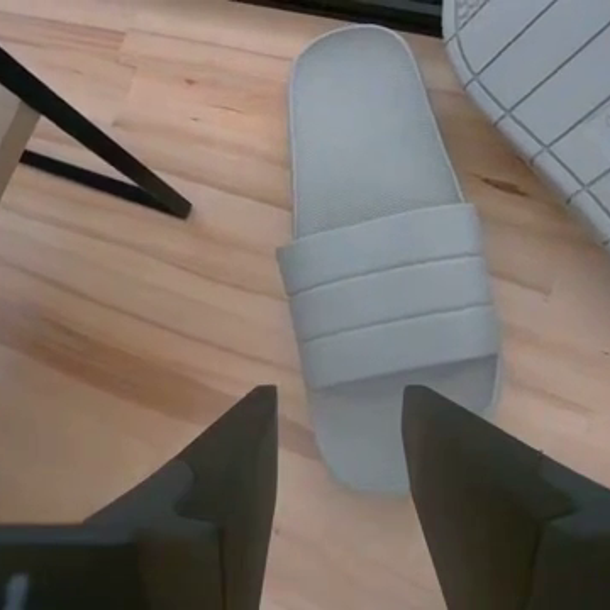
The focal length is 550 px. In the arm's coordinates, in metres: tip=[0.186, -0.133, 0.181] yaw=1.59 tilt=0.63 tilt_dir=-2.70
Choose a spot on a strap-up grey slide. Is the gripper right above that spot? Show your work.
Strap-up grey slide: at (388, 255)
Spot straight below the gripper: (422, 417)
Error right in the image: about -0.007 m
Error up in the image: about 0.071 m
Image right, in the arm's axes = (cos(yaw), sin(yaw)) = (cos(1.59), sin(1.59)) = (-0.019, 1.000)
Image up, in the arm's axes = (-sin(yaw), cos(yaw)) = (-1.000, -0.019)
Move = error right * image right + error up * image up = -0.007 * (-0.019, 1.000) + 0.071 * (-1.000, -0.019) = (-0.071, -0.008) m
New position = tip + move = (0.186, -0.133) + (-0.071, -0.008) = (0.115, -0.141) m
Length of the move = sqrt((-0.071)^2 + (-0.008)^2) = 0.071 m
Lined up (within 0.02 m)? 0.071 >= 0.02, so no
